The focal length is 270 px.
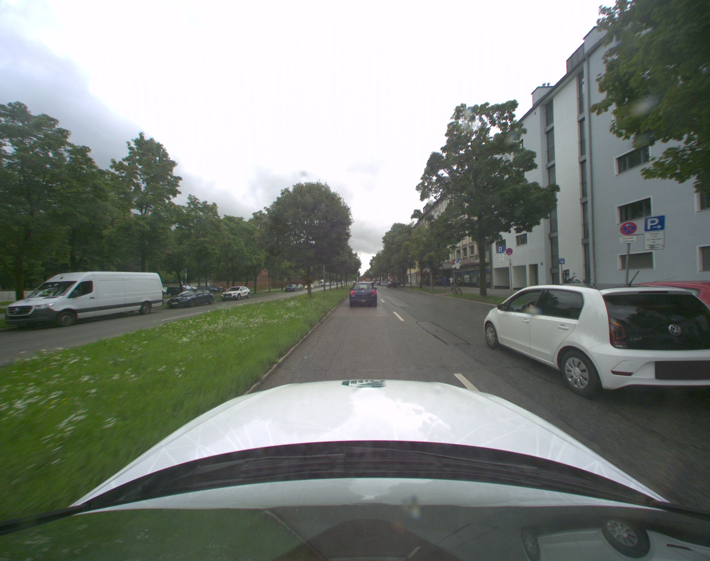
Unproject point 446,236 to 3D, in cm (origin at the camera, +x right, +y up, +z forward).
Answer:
(559, 269, 1722)

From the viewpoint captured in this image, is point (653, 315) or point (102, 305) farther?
point (102, 305)

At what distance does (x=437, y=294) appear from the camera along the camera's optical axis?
93.8ft

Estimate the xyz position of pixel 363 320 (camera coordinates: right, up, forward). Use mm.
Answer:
(132, -1579, 10238)

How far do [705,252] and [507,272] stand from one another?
18.0 m

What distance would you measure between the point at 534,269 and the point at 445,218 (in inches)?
492

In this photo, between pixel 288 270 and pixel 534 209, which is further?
pixel 288 270

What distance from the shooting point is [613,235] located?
53.3ft

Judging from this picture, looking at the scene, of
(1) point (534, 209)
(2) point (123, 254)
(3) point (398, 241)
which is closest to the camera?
(1) point (534, 209)

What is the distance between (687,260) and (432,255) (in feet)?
62.8

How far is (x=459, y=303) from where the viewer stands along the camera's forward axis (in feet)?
56.5

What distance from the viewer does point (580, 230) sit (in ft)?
62.2

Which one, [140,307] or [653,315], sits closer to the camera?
[653,315]

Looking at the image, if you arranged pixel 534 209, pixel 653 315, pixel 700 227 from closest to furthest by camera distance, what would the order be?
pixel 653 315
pixel 700 227
pixel 534 209

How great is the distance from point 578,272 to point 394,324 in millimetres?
17867

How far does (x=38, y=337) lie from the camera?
31.3ft

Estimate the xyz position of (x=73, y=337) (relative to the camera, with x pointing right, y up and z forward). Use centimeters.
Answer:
(-954, -194, 886)

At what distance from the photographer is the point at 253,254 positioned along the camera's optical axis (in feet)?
115

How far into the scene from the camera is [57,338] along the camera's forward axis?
8999 mm

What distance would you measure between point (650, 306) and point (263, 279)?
78.3 m

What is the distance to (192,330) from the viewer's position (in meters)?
6.78

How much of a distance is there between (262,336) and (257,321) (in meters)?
1.11

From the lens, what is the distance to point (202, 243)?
25.5m
